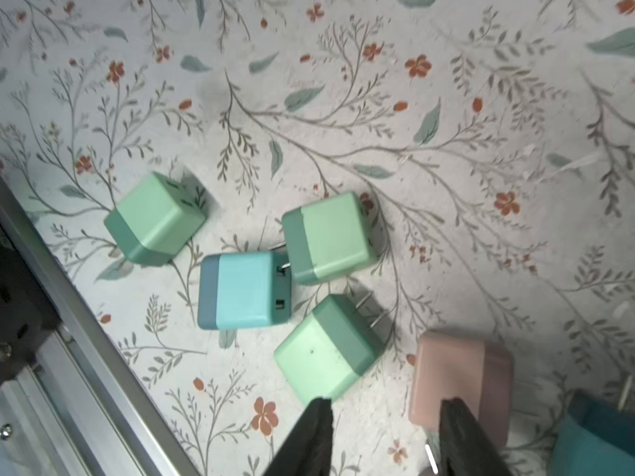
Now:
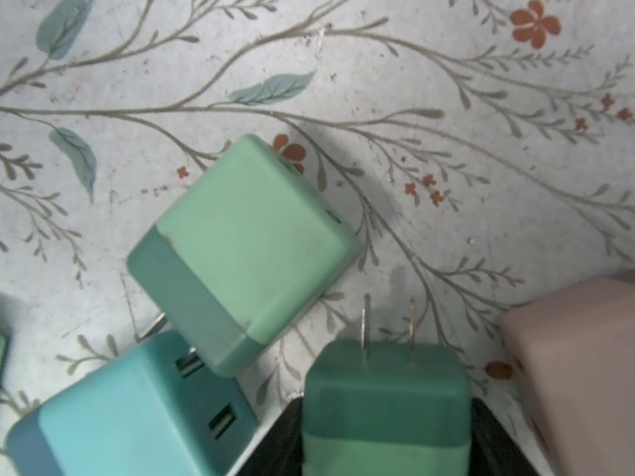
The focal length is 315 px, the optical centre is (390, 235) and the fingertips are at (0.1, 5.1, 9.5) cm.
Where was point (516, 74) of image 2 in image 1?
[487, 222]
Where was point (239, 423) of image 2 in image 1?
[284, 310]
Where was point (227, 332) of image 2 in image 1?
[305, 265]
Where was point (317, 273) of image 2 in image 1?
[350, 262]
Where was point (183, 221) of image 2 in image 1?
[311, 212]
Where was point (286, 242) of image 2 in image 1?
[345, 242]
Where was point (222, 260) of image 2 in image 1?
[318, 236]
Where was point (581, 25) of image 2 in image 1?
[529, 215]
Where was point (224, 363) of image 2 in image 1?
[298, 276]
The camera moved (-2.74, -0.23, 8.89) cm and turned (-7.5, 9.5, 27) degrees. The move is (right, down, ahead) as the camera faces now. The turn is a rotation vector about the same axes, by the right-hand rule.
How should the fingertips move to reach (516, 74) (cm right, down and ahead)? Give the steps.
In image 1: (487, 222)
Lens distortion: small
Corrected for the turn = (487, 222) rotated by (7.5, -9.5, -27) degrees = (410, 152)
Parallax in x = 410 - 516 = -106 px
Pixels from centre = 410 - 390 = 20 px
Depth = (focal length * move right - pixels from centre * move ahead) / parallax = (315 * (-2.74) - 20 * 8.89) / (-106) = (-863.1 - 177.8) / (-106) = -1040.9 / (-106) = 9.8 cm
Right of the camera: about 3.9 cm
Down from the camera: about -4.7 cm
From the fingertips = (right, down, depth) - fingertips = (3.9, -4.7, 9.8) - (0.1, 5.1, 9.5) = (3.8, -9.8, 0.3) cm
Would the fingertips close on that exact spot? no
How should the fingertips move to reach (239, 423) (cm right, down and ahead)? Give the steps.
In image 1: (284, 310)
Lens distortion: small
Corrected for the turn = (284, 310) rotated by (7.5, -9.5, -27) degrees = (267, 325)
Parallax in y = 325 - 423 = -98 px
Pixels from centre = 325 - 235 = 90 px
Depth = (focal length * move down - pixels from centre * move ahead) / parallax = (315 * (-0.23) - 90 * 8.89) / (-98) = (-72.45 - 800.1) / (-98) = -872.55 / (-98) = 8.9 cm
Right of the camera: about -4.3 cm
Down from the camera: about 5.0 cm
From the fingertips = (right, down, depth) - fingertips = (-4.3, 5.0, 8.9) - (0.1, 5.1, 9.5) = (-4.4, -0.1, -0.6) cm
Would the fingertips close on that exact spot? maybe
